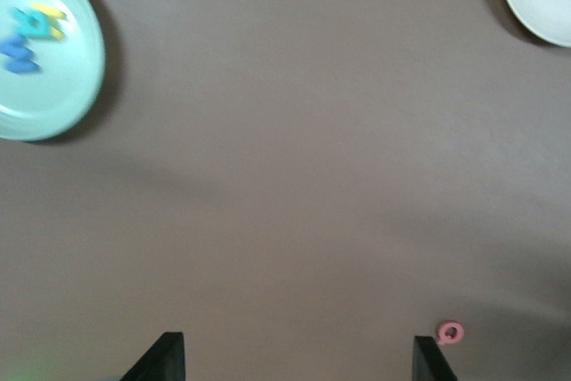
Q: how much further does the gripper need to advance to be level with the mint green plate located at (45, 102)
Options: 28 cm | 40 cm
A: 28 cm
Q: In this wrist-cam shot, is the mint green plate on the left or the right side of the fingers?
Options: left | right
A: left
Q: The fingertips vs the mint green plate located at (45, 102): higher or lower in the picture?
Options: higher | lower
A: lower
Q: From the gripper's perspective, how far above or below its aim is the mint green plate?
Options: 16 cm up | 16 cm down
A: 16 cm up
